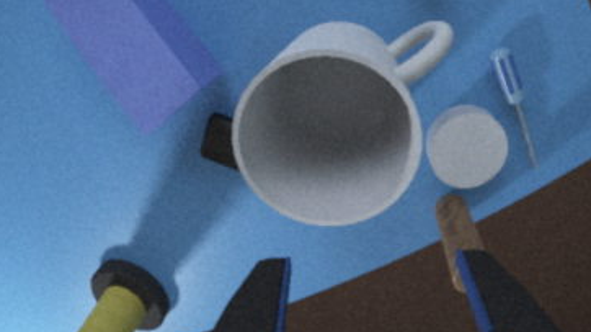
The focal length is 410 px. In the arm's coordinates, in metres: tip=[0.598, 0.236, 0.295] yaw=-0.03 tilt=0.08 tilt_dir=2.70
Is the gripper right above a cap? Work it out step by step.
Cap: pixel (466, 146)
Spot straight below the gripper: (367, 80)
Offset right in the picture ~ 0.070 m
Offset up in the picture ~ -0.043 m
Picture right, in the arm's axes = (cos(yaw), sin(yaw)) = (cos(-0.03), sin(-0.03)) = (1.000, -0.030)
Picture up, in the arm's axes = (-sin(yaw), cos(yaw)) = (0.030, 1.000)
Move = offset right * picture right + offset up * picture up = 0.070 * (1.000, -0.030) + (-0.043) * (0.030, 1.000) = (0.069, -0.045) m
New position = tip + move = (0.598, 0.236) + (0.069, -0.045) = (0.667, 0.191) m
Distance to move = sqrt(0.069**2 + (-0.045)**2) = 0.082 m
Lined up (within 0.02 m)? 0.082 >= 0.02, so no
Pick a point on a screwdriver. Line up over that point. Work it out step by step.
Screwdriver: pixel (510, 87)
Spot straight below the gripper: (367, 80)
Offset right in the picture ~ 0.100 m
Offset up in the picture ~ -0.001 m
Picture right, in the arm's axes = (cos(yaw), sin(yaw)) = (cos(-0.03), sin(-0.03)) = (1.000, -0.030)
Picture up, in the arm's axes = (-sin(yaw), cos(yaw)) = (0.030, 1.000)
Move = offset right * picture right + offset up * picture up = 0.100 * (1.000, -0.030) + (-0.001) * (0.030, 1.000) = (0.100, -0.004) m
New position = tip + move = (0.598, 0.236) + (0.100, -0.004) = (0.698, 0.232) m
Distance to move = sqrt(0.100**2 + (-0.004)**2) = 0.100 m
Lined up before the move (within 0.02 m)? 0.100 >= 0.02, so no
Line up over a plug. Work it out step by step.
Plug: pixel (219, 141)
Spot straight below the gripper: (367, 80)
Offset right in the picture ~ -0.110 m
Offset up in the picture ~ -0.042 m
Picture right, in the arm's axes = (cos(yaw), sin(yaw)) = (cos(-0.03), sin(-0.03)) = (1.000, -0.030)
Picture up, in the arm's axes = (-sin(yaw), cos(yaw)) = (0.030, 1.000)
Move = offset right * picture right + offset up * picture up = -0.110 * (1.000, -0.030) + (-0.042) * (0.030, 1.000) = (-0.111, -0.039) m
New position = tip + move = (0.598, 0.236) + (-0.111, -0.039) = (0.487, 0.197) m
Distance to move = sqrt((-0.111)**2 + (-0.039)**2) = 0.118 m
Lined up before the move (within 0.02 m)? 0.118 >= 0.02, so no
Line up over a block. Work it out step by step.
Block: pixel (118, 18)
Spot straight below the gripper: (367, 80)
Offset right in the picture ~ -0.160 m
Offset up in the picture ~ 0.056 m
Picture right, in the arm's axes = (cos(yaw), sin(yaw)) = (cos(-0.03), sin(-0.03)) = (1.000, -0.030)
Picture up, in the arm's axes = (-sin(yaw), cos(yaw)) = (0.030, 1.000)
Move = offset right * picture right + offset up * picture up = -0.160 * (1.000, -0.030) + 0.056 * (0.030, 1.000) = (-0.158, 0.061) m
New position = tip + move = (0.598, 0.236) + (-0.158, 0.061) = (0.440, 0.297) m
Distance to move = sqrt((-0.158)**2 + 0.061**2) = 0.169 m
Lined up before the move (within 0.02 m)? 0.169 >= 0.02, so no
